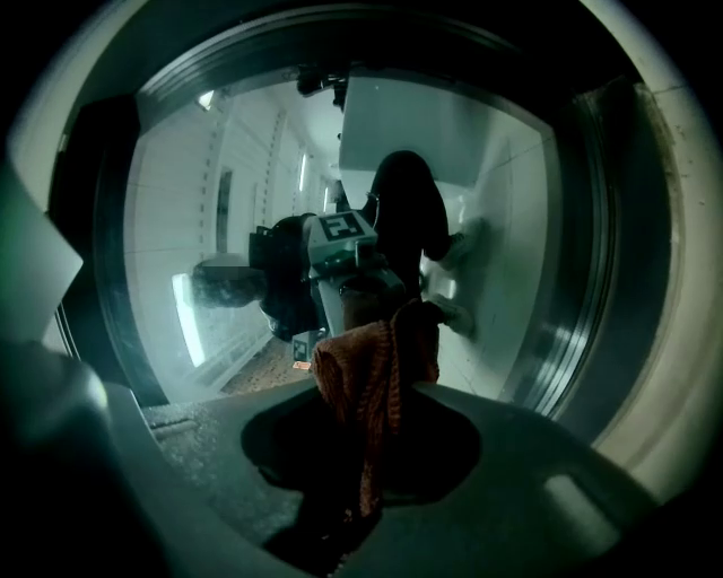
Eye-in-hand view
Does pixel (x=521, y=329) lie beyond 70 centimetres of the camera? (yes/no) No
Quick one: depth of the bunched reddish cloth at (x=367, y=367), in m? 0.081 metres
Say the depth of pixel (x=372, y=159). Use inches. 21.9 inches
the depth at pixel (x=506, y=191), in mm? 404 millimetres
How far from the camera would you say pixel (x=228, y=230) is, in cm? 231.9 centimetres
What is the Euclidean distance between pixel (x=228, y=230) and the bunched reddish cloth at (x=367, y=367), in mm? 3314 millimetres
